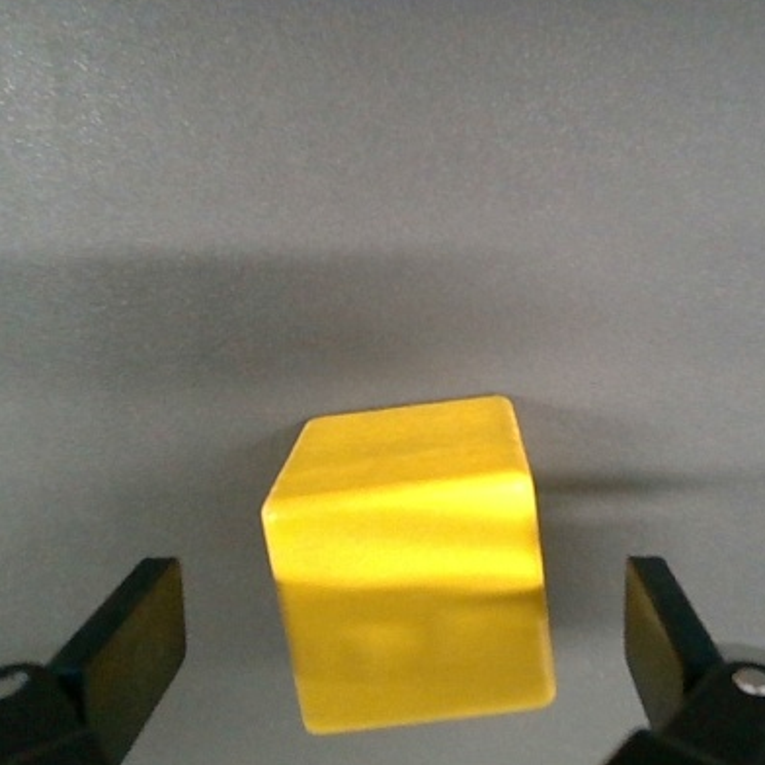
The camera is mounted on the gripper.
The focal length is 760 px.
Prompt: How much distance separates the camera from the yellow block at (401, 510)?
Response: ~13.2 cm

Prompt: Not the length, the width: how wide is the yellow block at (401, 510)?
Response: ~4.7 cm

